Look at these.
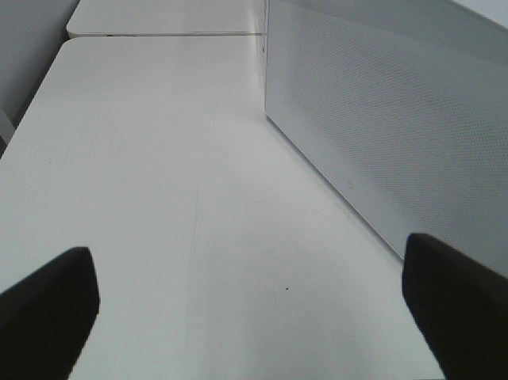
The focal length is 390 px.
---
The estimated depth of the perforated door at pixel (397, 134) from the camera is 33.6 centimeters.
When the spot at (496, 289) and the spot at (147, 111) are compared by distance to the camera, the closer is the spot at (496, 289).
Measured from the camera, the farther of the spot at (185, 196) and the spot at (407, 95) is the spot at (185, 196).
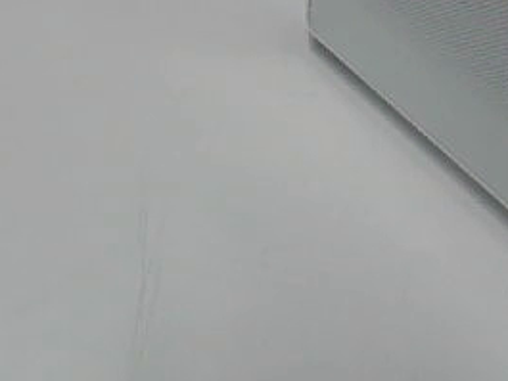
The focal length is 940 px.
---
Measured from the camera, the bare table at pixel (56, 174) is 48.9 centimeters away.
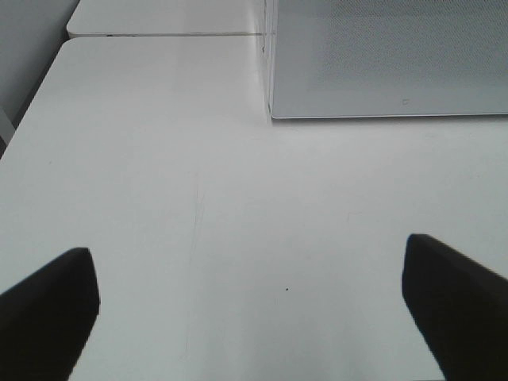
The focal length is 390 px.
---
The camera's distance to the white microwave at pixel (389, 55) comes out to 46.2 centimeters.
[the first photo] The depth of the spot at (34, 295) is 9.0 centimeters.
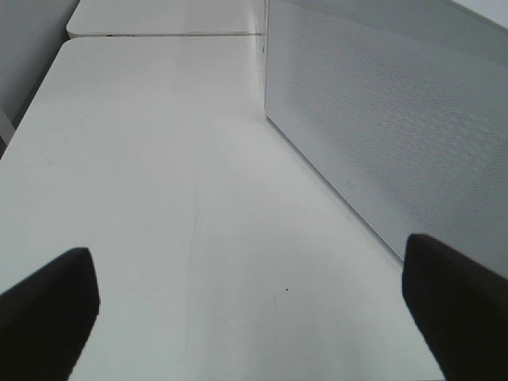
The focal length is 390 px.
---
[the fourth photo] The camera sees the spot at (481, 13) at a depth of 23.0 centimeters.
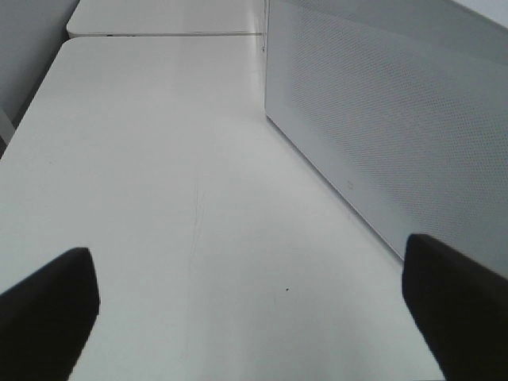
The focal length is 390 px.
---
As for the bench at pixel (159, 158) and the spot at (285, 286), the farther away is the bench at pixel (159, 158).
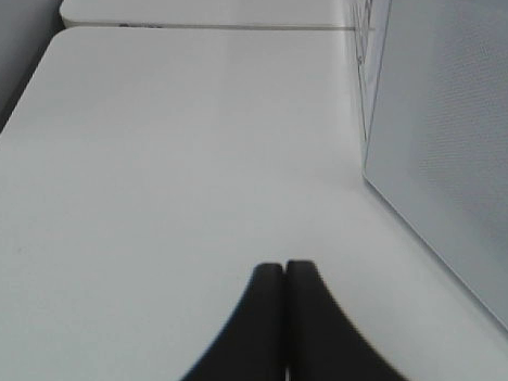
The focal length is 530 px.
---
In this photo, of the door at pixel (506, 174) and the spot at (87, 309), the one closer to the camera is the door at pixel (506, 174).
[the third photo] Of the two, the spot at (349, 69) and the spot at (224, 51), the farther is the spot at (224, 51).
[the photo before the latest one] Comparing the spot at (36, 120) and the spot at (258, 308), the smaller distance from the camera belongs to the spot at (258, 308).
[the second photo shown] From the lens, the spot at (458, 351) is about 42.0 centimeters away.
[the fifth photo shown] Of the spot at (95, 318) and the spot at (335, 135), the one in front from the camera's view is the spot at (95, 318).
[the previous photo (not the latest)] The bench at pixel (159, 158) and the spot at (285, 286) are 22.8 centimeters apart.
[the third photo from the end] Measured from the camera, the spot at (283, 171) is 48.4 centimeters away.
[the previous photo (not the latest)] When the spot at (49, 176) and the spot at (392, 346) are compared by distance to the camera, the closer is the spot at (392, 346).
